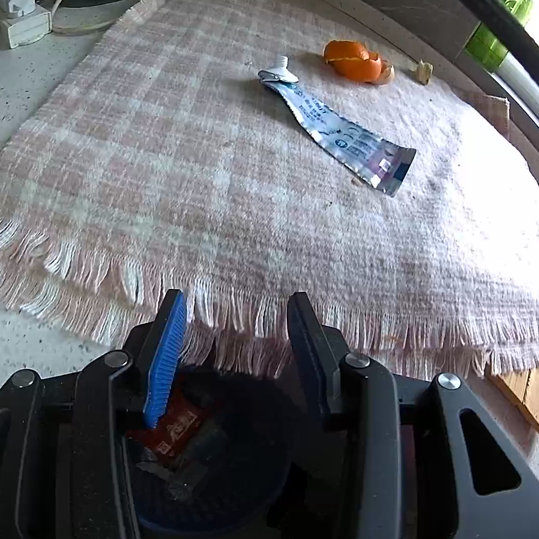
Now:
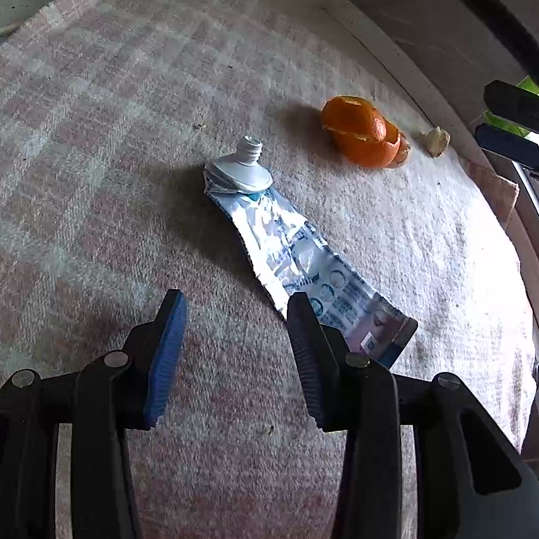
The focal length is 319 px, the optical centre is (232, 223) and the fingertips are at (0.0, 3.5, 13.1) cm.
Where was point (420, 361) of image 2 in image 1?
[434, 191]
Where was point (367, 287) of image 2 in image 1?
[376, 136]
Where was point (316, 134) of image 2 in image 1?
[323, 67]
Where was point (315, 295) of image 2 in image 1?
[340, 138]
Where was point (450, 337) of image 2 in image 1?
[457, 181]
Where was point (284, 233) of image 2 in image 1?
[313, 107]
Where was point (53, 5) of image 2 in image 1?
[134, 9]
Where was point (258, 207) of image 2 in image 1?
[293, 92]
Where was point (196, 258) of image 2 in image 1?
[263, 116]
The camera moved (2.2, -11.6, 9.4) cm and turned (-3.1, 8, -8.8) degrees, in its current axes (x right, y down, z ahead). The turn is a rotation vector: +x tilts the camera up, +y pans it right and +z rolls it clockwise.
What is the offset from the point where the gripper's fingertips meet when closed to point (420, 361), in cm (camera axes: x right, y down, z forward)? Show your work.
Same point in image 1: (434, 191)
Lens distortion: too large to triangulate
Depth: about 18.1 cm
Right of the camera: about 13.3 cm
Down from the camera: about 9.7 cm
From the fingertips = (right, down, depth) - fingertips = (13.3, 9.7, 18.1) - (0.0, 3.5, 13.1) = (13.3, 6.2, 5.0) cm
Between the fingers? no
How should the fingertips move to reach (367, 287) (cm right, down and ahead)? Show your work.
Same point in image 1: (376, 136)
Lens distortion: too large to triangulate
Depth: about 17.6 cm
Right of the camera: about 8.1 cm
Down from the camera: about 3.8 cm
From the fingertips = (right, down, depth) - fingertips = (8.1, 3.8, 17.6) - (0.0, 3.5, 13.1) = (8.1, 0.3, 4.5) cm
Between the fingers? no
